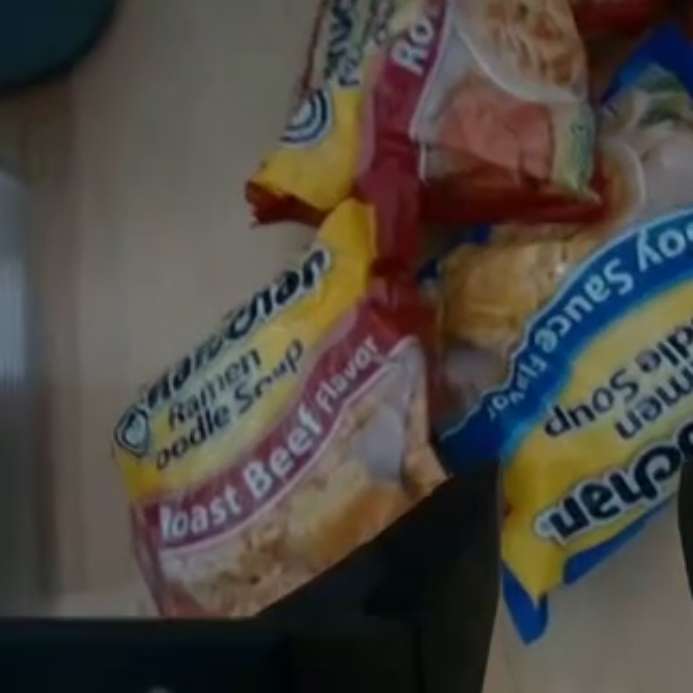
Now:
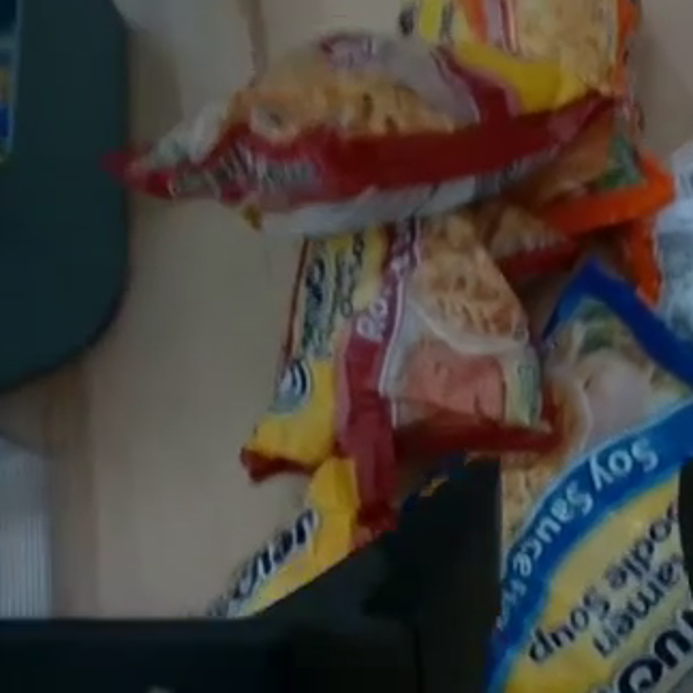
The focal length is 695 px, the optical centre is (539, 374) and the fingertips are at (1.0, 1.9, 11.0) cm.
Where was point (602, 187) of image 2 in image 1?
out of view
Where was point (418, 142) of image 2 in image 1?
out of view
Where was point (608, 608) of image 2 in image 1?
[636, 391]
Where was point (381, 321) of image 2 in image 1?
[423, 49]
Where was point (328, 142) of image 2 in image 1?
out of view
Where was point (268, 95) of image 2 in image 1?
out of view
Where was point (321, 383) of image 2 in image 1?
[344, 116]
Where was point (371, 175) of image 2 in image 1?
out of view
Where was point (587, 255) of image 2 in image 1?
[660, 21]
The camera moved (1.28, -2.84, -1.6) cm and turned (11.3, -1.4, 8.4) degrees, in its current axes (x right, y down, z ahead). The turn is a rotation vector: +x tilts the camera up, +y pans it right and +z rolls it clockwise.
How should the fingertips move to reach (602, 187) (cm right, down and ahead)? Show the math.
Same point in image 1: out of view, so can't triangulate
Depth by eye ≈ 25.1 cm
Right of the camera = (x - centre x) * depth / focal length = (602 - 539) * 25.1 / 695 = 2.3 cm
Down from the camera = (y - centre y) * depth / focal length = (187 - 374) * 25.1 / 695 = -6.8 cm
From the fingertips = (right, down, depth) - fingertips = (2.3, -6.8, 25.1) - (1.0, 1.9, 11.0) = (1.3, -8.7, 14.1) cm
Between the fingers? no
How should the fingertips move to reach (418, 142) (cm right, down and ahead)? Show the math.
Same point in image 1: out of view, so can't triangulate
Depth by eye ≈ 18.5 cm
Right of the camera = (x - centre x) * depth / focal length = (418 - 539) * 18.5 / 695 = -3.2 cm
Down from the camera = (y - centre y) * depth / focal length = (142 - 374) * 18.5 / 695 = -6.2 cm
From the fingertips = (right, down, depth) - fingertips = (-3.2, -6.2, 18.5) - (1.0, 1.9, 11.0) = (-4.2, -8.1, 7.5) cm
Between the fingers? no
